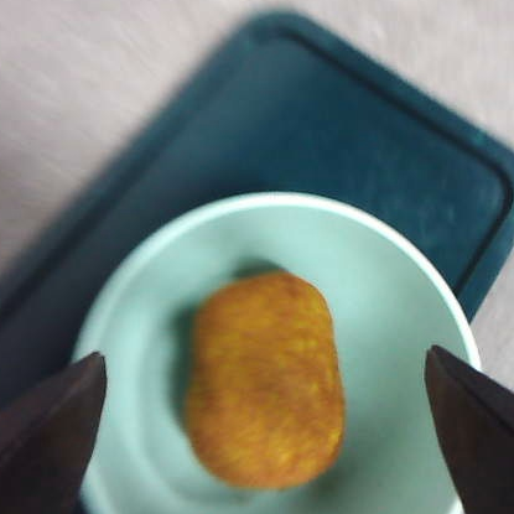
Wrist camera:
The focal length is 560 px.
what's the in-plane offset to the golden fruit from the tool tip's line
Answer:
0.1 in left, 1.5 in down
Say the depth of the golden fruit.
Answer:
~7.1 in
